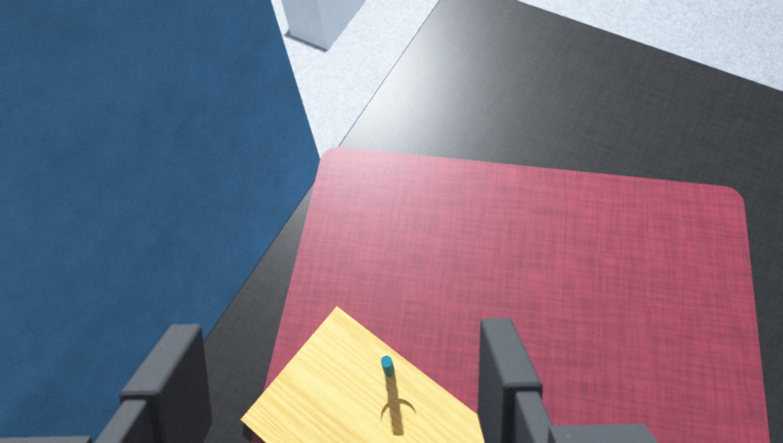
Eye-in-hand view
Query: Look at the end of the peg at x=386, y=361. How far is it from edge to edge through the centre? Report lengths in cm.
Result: 0.9
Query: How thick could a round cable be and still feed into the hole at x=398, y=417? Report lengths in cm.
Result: 2.9
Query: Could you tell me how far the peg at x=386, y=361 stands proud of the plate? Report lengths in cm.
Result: 3.7
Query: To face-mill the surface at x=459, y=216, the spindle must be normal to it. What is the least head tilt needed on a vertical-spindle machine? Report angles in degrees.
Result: 0
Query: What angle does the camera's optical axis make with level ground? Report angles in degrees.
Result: 64
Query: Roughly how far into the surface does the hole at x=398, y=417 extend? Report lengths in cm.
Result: 0.3
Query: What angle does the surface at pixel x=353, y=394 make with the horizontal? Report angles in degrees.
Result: 0
